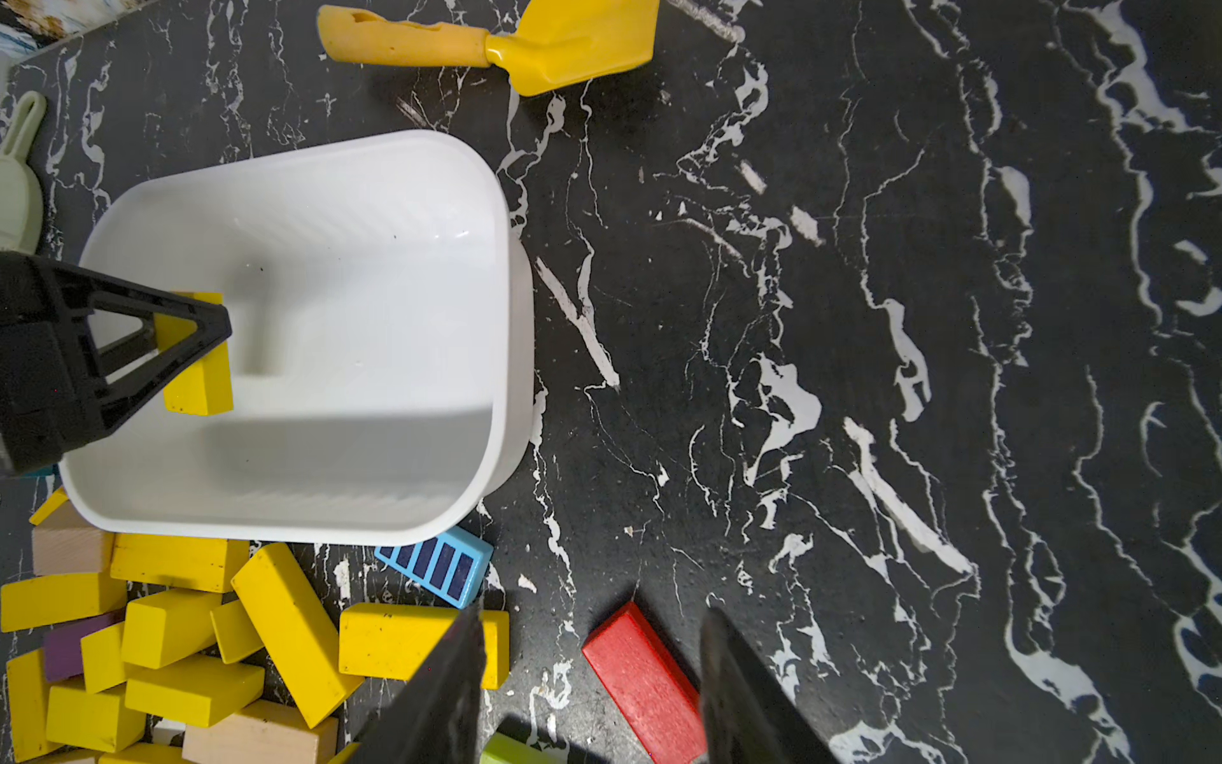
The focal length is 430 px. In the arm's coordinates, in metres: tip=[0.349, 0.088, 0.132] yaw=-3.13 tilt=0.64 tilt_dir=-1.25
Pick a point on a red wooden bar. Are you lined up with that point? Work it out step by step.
Red wooden bar: pixel (648, 668)
Spot straight below the gripper: (649, 534)
Error right in the picture: about 0.000 m
Error up in the picture: about -0.052 m
Picture right, in the arm's axes = (cos(yaw), sin(yaw)) = (cos(-3.13), sin(-3.13)) = (-1.000, -0.012)
Picture up, in the arm's axes = (-sin(yaw), cos(yaw)) = (0.012, -1.000)
Move = error right * picture right + error up * picture up = 0.000 * (-1.000, -0.012) + (-0.052) * (0.012, -1.000) = (-0.001, 0.052) m
New position = tip + move = (0.349, 0.088) + (-0.001, 0.052) = (0.348, 0.140) m
Length of the move = sqrt((-0.001)^2 + 0.052^2) = 0.052 m
Lined up (within 0.02 m)? 0.052 >= 0.02, so no
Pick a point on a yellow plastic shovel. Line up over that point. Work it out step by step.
Yellow plastic shovel: pixel (489, 47)
Spot straight below the gripper: (649, 534)
Error right in the picture: about -0.085 m
Error up in the picture: about 0.249 m
Picture right, in the arm's axes = (cos(yaw), sin(yaw)) = (cos(-3.13), sin(-3.13)) = (-1.000, -0.012)
Picture up, in the arm's axes = (-sin(yaw), cos(yaw)) = (0.012, -1.000)
Move = error right * picture right + error up * picture up = -0.085 * (-1.000, -0.012) + 0.249 * (0.012, -1.000) = (0.088, -0.248) m
New position = tip + move = (0.349, 0.088) + (0.088, -0.248) = (0.437, -0.160) m
Length of the move = sqrt(0.088^2 + (-0.248)^2) = 0.263 m
Lined up to begin with (within 0.02 m)? 0.263 >= 0.02, so no
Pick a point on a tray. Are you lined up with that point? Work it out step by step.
Tray: pixel (371, 297)
Spot straight below the gripper: (649, 534)
Error right in the picture: about -0.162 m
Error up in the picture: about 0.121 m
Picture right, in the arm's axes = (cos(yaw), sin(yaw)) = (cos(-3.13), sin(-3.13)) = (-1.000, -0.012)
Picture up, in the arm's axes = (-sin(yaw), cos(yaw)) = (0.012, -1.000)
Move = error right * picture right + error up * picture up = -0.162 * (-1.000, -0.012) + 0.121 * (0.012, -1.000) = (0.163, -0.119) m
New position = tip + move = (0.349, 0.088) + (0.163, -0.119) = (0.512, -0.031) m
Length of the move = sqrt(0.163^2 + (-0.119)^2) = 0.202 m
Lined up (within 0.02 m)? 0.202 >= 0.02, so no
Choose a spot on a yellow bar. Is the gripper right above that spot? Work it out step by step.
Yellow bar: pixel (396, 638)
Spot straight below the gripper: (649, 534)
Error right in the picture: about -0.130 m
Error up in the picture: about -0.053 m
Picture right, in the arm's axes = (cos(yaw), sin(yaw)) = (cos(-3.13), sin(-3.13)) = (-1.000, -0.012)
Picture up, in the arm's axes = (-sin(yaw), cos(yaw)) = (0.012, -1.000)
Move = error right * picture right + error up * picture up = -0.130 * (-1.000, -0.012) + (-0.053) * (0.012, -1.000) = (0.129, 0.055) m
New position = tip + move = (0.349, 0.088) + (0.129, 0.055) = (0.478, 0.143) m
Length of the move = sqrt(0.129^2 + 0.055^2) = 0.140 m
Lined up (within 0.02 m)? 0.140 >= 0.02, so no
